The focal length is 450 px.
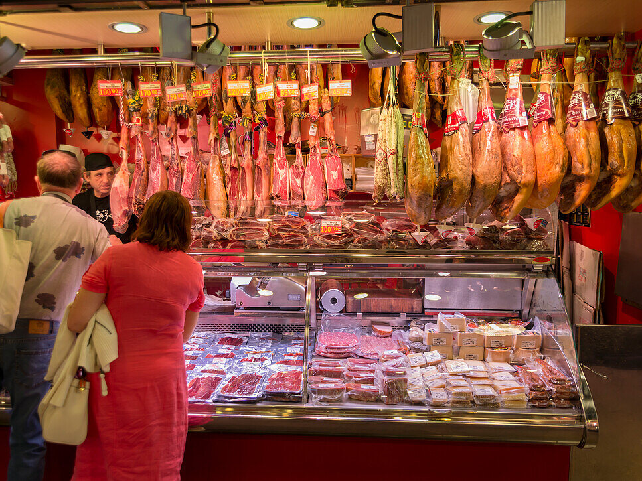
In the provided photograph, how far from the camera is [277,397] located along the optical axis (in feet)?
8.94

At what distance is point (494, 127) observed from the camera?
2.79m

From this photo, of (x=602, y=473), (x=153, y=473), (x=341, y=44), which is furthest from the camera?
(x=341, y=44)

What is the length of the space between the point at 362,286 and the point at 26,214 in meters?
2.18

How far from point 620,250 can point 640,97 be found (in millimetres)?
1297

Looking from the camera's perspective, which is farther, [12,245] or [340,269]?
[340,269]

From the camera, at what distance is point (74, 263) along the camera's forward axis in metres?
2.61

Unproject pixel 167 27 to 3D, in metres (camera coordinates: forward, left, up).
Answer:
(2.48, 0.85, 1.17)

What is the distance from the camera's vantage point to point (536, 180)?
282 cm

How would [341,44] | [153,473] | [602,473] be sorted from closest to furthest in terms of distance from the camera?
[153,473], [602,473], [341,44]

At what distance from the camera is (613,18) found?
3.13 meters

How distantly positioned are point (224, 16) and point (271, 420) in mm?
2564

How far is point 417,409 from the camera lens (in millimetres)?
2656

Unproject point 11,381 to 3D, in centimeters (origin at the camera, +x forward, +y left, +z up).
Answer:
(253, 175, -80)

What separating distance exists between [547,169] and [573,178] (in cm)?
25

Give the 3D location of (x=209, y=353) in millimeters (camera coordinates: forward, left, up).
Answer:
(3262, 807, -820)

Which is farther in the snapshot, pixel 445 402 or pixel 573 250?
pixel 573 250

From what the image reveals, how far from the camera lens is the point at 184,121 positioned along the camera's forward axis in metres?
4.70

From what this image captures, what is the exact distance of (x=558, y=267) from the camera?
5.19 m

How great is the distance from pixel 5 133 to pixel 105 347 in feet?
8.55

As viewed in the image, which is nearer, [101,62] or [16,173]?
[101,62]

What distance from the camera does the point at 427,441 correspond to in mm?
2681

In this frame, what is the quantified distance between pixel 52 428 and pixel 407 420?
6.14 ft
